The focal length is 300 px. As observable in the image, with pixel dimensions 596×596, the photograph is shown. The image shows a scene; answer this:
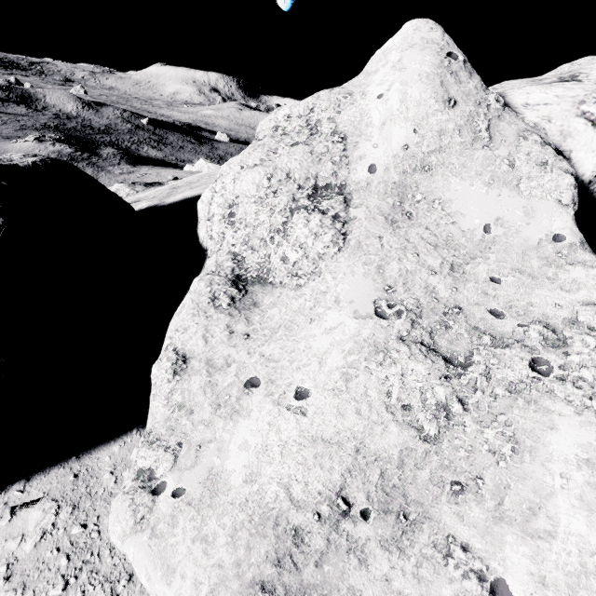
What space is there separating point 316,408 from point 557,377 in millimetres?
1188

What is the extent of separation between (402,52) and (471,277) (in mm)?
1862

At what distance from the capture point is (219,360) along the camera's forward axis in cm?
187

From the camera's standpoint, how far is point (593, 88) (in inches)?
113

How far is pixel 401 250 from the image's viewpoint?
6.76 feet

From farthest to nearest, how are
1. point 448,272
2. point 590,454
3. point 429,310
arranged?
point 448,272, point 429,310, point 590,454

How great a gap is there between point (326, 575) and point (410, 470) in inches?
21.7

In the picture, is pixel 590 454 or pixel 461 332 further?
pixel 461 332

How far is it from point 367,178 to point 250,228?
98cm

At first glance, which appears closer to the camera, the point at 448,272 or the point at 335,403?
the point at 335,403

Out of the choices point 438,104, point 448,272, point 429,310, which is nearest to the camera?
point 429,310

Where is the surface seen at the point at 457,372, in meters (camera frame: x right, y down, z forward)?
(0.86, 0.40, 1.60)

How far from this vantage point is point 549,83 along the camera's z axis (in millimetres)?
3229

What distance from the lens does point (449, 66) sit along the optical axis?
2.21 m

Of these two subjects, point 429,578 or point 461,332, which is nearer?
point 429,578

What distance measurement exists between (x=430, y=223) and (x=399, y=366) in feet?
3.76

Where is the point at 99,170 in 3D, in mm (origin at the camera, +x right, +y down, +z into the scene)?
(-24811, -15863, 37188)

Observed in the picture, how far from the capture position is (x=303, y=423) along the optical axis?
1.52 m

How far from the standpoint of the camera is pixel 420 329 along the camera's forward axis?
5.82ft

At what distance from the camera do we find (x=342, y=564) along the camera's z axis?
119 centimetres

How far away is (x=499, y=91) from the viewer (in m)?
3.33

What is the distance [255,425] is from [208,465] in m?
0.29

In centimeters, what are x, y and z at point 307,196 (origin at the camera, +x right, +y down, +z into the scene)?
(8, -79, 233)
